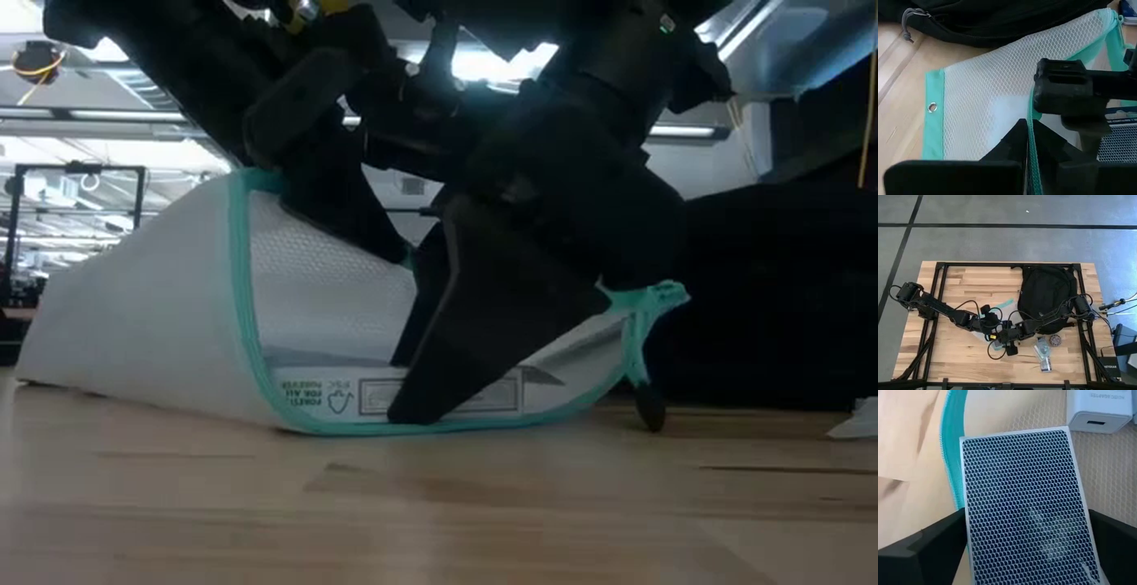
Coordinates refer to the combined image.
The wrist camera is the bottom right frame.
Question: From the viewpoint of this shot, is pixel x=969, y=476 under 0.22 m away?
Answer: Yes.

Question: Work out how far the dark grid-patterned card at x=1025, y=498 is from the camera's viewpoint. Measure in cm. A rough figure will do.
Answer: 9 cm.

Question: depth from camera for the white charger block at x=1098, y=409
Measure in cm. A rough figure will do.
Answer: 11 cm.

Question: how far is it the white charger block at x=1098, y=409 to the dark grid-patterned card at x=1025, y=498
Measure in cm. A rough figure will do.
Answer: 7 cm.

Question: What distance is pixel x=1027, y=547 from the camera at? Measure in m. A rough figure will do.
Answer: 0.09 m.

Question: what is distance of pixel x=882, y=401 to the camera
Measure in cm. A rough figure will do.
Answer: 12 cm.

